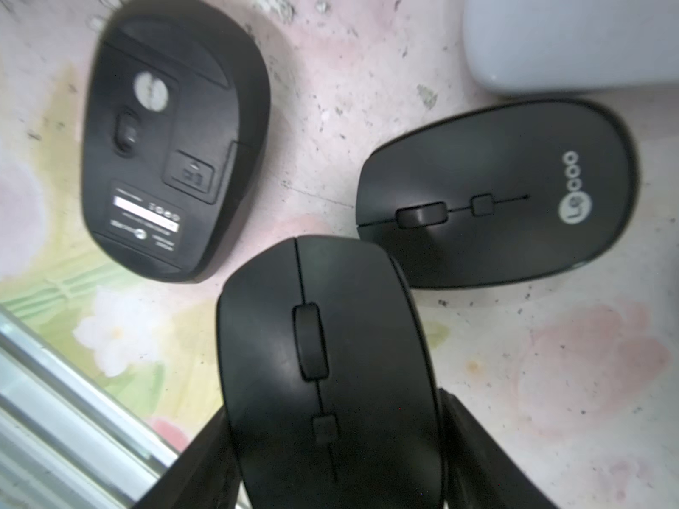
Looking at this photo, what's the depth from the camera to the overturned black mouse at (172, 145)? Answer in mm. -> I'd estimate 96 millimeters.
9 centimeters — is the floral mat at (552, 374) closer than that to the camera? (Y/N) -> N
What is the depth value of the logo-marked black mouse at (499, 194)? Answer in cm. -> It's roughly 9.1 centimeters from the lens.
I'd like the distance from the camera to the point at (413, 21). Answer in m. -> The depth is 0.110 meters.
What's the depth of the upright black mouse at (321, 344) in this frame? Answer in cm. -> The camera is 7.1 centimeters from the upright black mouse at (321, 344).
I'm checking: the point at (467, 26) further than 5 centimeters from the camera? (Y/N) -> Y
